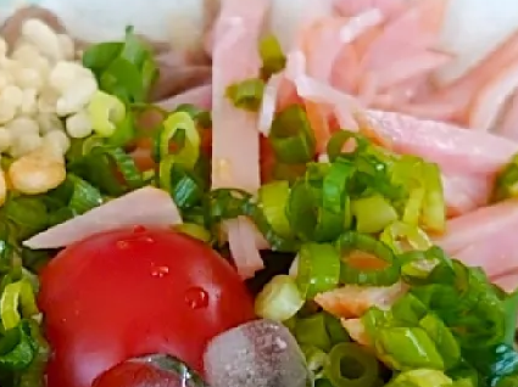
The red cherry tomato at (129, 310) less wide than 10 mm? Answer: nope
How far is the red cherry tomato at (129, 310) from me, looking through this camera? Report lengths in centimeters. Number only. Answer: 25.4
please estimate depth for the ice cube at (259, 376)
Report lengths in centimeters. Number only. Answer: 24.5
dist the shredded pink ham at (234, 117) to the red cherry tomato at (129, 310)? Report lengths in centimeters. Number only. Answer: 4.0
